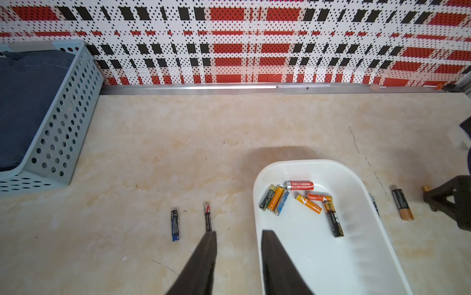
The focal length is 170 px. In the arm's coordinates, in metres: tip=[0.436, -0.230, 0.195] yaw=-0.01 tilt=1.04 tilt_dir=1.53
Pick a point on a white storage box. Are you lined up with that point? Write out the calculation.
White storage box: pixel (331, 255)
Where the gripper would land if it went straight down: (232, 252)
Offset right in the image ≈ 0.153 m
Offset up in the image ≈ -0.004 m
Image right, in the arm's axes = (cos(yaw), sin(yaw)) = (cos(-0.01), sin(-0.01)) = (1.000, -0.010)
Image up, in the arm's axes = (-sin(yaw), cos(yaw)) = (0.010, 1.000)
Move = offset right × image right + offset up × image up = 0.153 × (1.000, -0.010) + (-0.004) × (0.010, 1.000) = (0.153, -0.006) m
Target = tip + move = (0.436, -0.230) + (0.153, -0.006) = (0.589, -0.236) m
Distance to move = √(0.153² + (-0.006)²) = 0.153 m
Lined up (within 0.02 m)? 0.153 ≥ 0.02, so no
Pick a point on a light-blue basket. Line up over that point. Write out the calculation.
Light-blue basket: pixel (50, 127)
Where the gripper would land if it went straight down: (232, 252)
Offset right in the image ≈ -0.297 m
Offset up in the image ≈ 0.158 m
Image right, in the arm's axes = (cos(yaw), sin(yaw)) = (cos(-0.01), sin(-0.01)) = (1.000, -0.010)
Image up, in the arm's axes = (-sin(yaw), cos(yaw)) = (0.010, 1.000)
Move = offset right × image right + offset up × image up = -0.297 × (1.000, -0.010) + 0.158 × (0.010, 1.000) = (-0.295, 0.161) m
Target = tip + move = (0.436, -0.230) + (-0.295, 0.161) = (0.141, -0.069) m
Distance to move = √((-0.295)² + 0.161²) = 0.336 m
Already lined up (within 0.02 m)? 0.336 ≥ 0.02, so no
